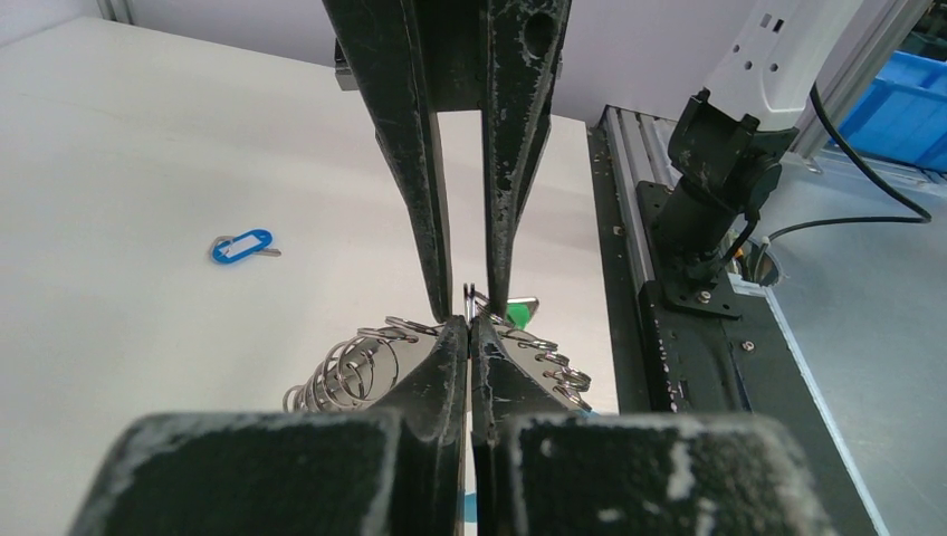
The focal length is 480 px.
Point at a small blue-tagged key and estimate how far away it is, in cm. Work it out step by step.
Position in the image: (238, 248)
Edges: (212, 257), (270, 235)
Span in the image = sqrt((270 - 212)**2 + (257 - 235)**2) = 62 px
Real span ~ 4.7 cm
Depth = focal length * real span / span in the image = 480 * 4.7 / 62 = 36.4 cm
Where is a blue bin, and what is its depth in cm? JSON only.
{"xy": [892, 127], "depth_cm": 72.2}
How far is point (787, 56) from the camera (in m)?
0.33
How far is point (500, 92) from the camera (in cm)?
11.8
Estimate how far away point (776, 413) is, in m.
0.35
